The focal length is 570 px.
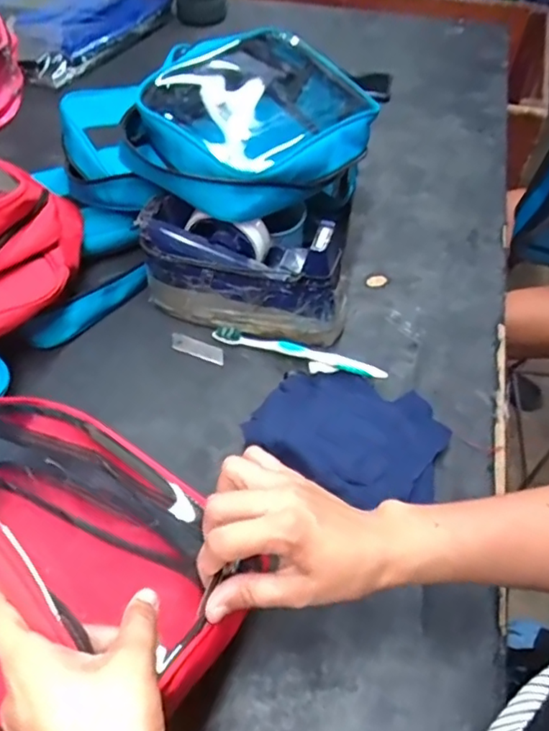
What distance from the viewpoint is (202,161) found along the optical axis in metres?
0.509

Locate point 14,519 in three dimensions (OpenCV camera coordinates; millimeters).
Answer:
(-213, 127, 466)

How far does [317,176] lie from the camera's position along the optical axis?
1.733 ft

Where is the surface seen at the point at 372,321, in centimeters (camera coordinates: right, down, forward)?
(10.5, -4.7, 60.9)

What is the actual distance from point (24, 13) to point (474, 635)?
45.78 inches

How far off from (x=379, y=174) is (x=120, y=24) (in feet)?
1.946

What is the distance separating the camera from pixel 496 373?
0.569 metres

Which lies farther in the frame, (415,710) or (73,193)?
(73,193)

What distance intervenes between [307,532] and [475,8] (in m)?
1.833

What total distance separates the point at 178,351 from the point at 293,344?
120 millimetres

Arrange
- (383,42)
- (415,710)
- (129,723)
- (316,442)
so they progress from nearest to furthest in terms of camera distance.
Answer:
(129,723) → (415,710) → (316,442) → (383,42)

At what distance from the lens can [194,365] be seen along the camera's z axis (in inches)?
22.64

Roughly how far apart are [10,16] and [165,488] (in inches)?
37.53

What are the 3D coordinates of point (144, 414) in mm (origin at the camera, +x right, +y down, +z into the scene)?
(-126, 47, 548)

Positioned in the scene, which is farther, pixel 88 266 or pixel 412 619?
pixel 88 266

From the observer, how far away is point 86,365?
1.899ft

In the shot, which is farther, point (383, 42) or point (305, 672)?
point (383, 42)

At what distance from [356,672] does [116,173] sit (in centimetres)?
52.7

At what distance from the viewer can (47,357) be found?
58.3cm

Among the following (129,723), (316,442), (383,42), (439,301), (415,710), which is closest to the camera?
(129,723)

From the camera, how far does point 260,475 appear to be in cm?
36.2

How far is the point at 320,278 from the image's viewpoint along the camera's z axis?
522mm

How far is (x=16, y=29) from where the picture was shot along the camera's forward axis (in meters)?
0.968
